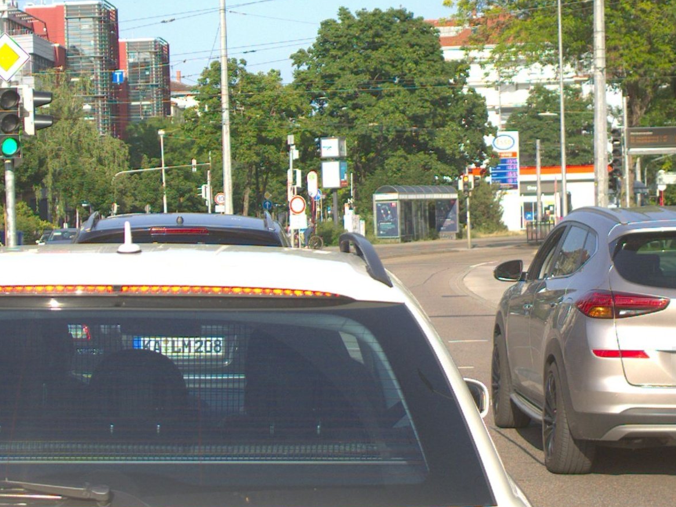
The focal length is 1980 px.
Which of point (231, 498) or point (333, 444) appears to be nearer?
point (231, 498)

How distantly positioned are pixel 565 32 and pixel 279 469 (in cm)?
6578

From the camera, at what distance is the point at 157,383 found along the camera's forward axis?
372 centimetres

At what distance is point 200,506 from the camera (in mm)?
3321

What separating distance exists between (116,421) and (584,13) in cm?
7547

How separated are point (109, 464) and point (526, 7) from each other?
68.0 m

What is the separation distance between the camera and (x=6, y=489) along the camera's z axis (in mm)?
3392

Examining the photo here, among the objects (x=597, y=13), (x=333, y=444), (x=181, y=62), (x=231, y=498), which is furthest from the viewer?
(x=597, y=13)

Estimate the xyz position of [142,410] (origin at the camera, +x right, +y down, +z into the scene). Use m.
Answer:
(-0.33, 0.26, 3.34)

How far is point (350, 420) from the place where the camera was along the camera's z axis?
11.9 ft

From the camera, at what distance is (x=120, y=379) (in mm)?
3451

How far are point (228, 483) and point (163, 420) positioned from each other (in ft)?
0.54

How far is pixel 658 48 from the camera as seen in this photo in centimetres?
6843

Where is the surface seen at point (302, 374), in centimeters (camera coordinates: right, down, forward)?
(-6, 22, 359)

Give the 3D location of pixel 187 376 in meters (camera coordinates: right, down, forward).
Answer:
(-0.28, 0.23, 3.72)

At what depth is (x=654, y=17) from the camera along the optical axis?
7291 centimetres

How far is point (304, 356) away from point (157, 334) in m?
0.29

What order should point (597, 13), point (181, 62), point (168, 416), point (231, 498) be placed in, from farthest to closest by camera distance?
point (597, 13)
point (181, 62)
point (168, 416)
point (231, 498)

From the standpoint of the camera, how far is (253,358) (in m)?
3.68

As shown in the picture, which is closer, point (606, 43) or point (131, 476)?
point (131, 476)

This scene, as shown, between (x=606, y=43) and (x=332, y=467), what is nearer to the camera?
(x=332, y=467)

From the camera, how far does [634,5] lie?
233ft

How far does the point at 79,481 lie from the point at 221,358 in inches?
17.8
